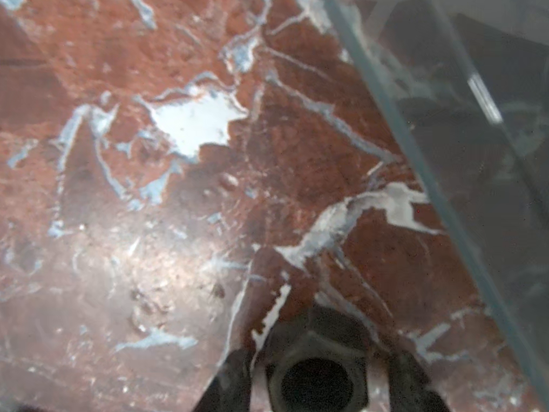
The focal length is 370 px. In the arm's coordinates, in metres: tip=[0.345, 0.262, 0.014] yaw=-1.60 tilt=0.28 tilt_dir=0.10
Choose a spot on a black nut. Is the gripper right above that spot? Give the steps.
Black nut: at (316, 349)
Spot straight below the gripper: (312, 368)
Offset right in the picture ≈ 0.002 m
Offset up in the picture ≈ 0.011 m
Picture right, in the arm's axes = (cos(yaw), sin(yaw)) = (cos(-1.60), sin(-1.60)) = (-0.029, -1.000)
Picture up, in the arm's axes = (-sin(yaw), cos(yaw)) = (1.000, -0.029)
Move = offset right × picture right + offset up × picture up = 0.002 × (-0.029, -1.000) + 0.011 × (1.000, -0.029) = (0.011, -0.002) m
Target = tip + move = (0.345, 0.262) + (0.011, -0.002) = (0.356, 0.260) m
Distance to move = √(0.011² + (-0.002)²) = 0.011 m
Lined up (within 0.02 m)? 0.011 < 0.02, so yes
